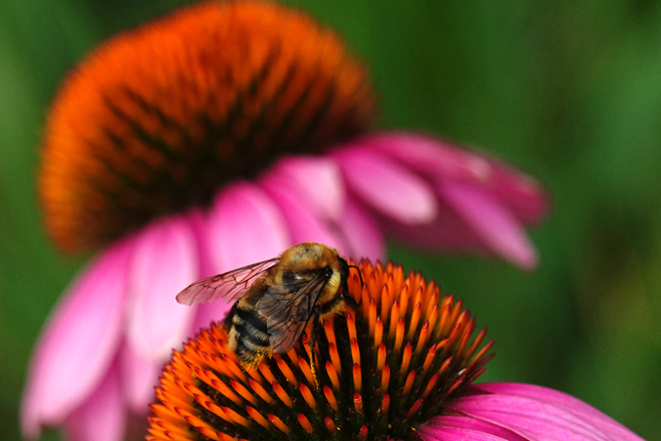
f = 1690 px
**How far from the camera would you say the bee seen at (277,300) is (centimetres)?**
It's roughly 16 cm from the lens.

